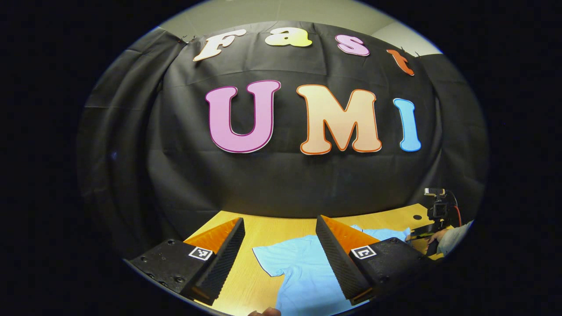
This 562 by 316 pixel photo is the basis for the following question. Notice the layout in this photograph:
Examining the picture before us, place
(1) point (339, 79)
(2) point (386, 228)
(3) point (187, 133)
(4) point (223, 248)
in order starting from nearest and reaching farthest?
(4) point (223, 248)
(2) point (386, 228)
(1) point (339, 79)
(3) point (187, 133)

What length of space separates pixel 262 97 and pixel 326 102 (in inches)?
9.25

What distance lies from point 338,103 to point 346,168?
278 mm

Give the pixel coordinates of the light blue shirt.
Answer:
(303, 272)

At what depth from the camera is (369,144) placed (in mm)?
452

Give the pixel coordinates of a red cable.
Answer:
[458,212]

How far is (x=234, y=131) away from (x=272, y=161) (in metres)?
0.199

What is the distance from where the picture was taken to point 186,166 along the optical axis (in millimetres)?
534

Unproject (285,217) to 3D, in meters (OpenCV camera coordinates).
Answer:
(0.022, 0.279, 0.555)

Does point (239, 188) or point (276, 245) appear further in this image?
point (239, 188)

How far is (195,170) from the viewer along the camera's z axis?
1.766 feet

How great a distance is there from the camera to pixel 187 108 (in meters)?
0.498

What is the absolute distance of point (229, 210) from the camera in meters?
0.576

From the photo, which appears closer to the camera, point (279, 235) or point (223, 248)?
point (223, 248)

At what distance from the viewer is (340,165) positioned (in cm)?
48.0

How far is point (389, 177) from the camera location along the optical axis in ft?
1.530

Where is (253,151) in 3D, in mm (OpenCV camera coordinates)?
(-99, -36, 498)

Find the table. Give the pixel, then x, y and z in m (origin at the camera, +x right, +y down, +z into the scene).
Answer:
[263, 230], at (-0.065, 0.300, 0.469)

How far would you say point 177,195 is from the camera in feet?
1.755

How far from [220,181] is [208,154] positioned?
0.139 meters
